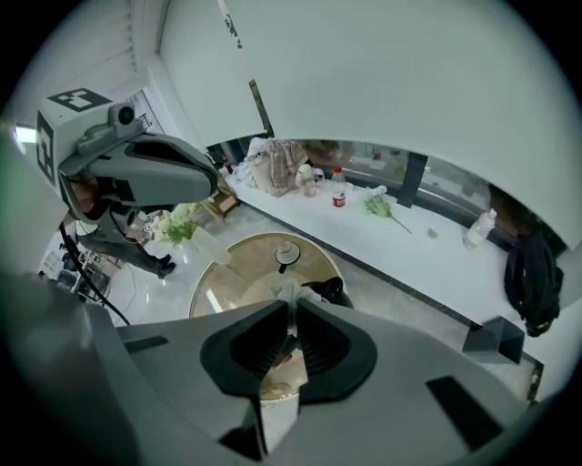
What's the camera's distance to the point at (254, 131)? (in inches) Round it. About 34 in.
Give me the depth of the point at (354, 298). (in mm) About 746 mm.
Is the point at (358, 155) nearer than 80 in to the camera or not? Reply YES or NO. YES.
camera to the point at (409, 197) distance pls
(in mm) About 543 mm.
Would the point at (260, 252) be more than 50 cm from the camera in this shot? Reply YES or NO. YES.
